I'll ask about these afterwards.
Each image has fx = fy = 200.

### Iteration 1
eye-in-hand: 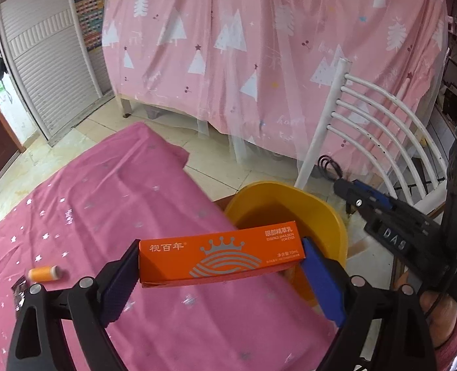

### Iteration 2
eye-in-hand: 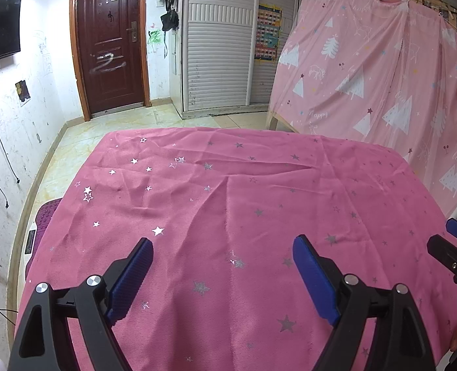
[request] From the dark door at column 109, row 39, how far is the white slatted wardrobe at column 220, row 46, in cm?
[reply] ~132.8 centimeters.
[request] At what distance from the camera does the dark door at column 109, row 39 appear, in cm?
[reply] ~154.0 centimeters.
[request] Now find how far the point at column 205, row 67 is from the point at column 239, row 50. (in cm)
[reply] ~40.7 centimeters.
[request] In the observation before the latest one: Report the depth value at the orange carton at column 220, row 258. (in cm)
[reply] ~9.8 centimeters.
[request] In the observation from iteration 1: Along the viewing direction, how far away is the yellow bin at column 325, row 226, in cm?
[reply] ~36.0 centimeters.
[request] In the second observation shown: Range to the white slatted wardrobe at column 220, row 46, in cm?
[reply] ~161.5 centimeters.
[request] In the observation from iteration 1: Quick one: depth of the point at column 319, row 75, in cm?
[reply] ~77.3 centimeters.
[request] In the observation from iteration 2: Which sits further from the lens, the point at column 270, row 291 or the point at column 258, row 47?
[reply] The point at column 258, row 47.
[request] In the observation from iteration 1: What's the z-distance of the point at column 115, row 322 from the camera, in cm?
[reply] ~13.6 centimeters.
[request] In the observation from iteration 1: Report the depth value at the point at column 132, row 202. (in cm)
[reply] ~21.8 centimeters.
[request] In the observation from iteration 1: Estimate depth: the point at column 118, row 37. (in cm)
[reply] ~95.5 centimeters.
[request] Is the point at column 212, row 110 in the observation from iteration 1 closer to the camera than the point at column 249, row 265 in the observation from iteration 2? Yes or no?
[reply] No.
